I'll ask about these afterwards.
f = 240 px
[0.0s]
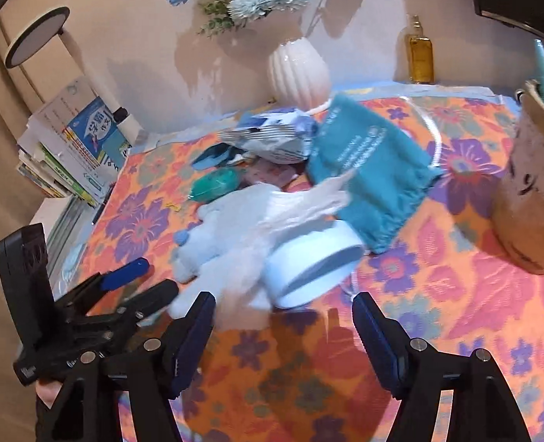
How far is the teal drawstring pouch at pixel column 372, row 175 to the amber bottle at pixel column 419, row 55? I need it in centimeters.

31.7

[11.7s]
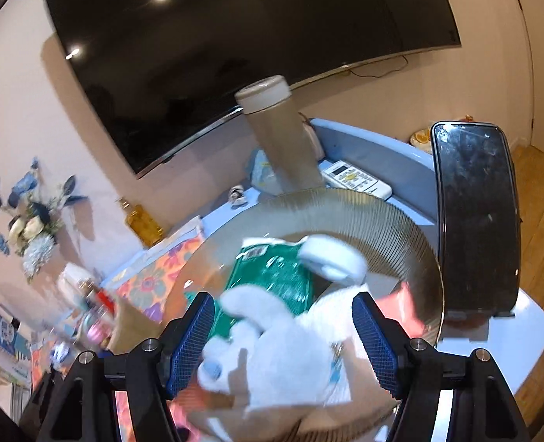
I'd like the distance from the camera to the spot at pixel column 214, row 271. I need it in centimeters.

29.6

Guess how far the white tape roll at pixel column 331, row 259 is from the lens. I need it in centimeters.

19.9

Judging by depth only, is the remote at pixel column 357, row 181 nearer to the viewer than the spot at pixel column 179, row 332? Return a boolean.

False

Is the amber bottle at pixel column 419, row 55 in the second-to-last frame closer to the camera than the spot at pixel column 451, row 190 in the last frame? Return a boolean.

False

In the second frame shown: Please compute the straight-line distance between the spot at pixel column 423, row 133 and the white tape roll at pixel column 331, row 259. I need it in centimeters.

73.1

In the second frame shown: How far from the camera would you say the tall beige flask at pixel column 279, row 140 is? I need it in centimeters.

31.6

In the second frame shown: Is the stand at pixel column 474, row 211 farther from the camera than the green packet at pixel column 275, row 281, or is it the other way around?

green packet

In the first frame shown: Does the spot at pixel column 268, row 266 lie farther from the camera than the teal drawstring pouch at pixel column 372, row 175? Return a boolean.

False

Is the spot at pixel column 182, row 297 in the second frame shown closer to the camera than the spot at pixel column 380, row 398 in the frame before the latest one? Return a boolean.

False

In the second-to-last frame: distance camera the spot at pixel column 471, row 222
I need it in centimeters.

15.2

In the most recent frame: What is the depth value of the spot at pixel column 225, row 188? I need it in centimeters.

53.9

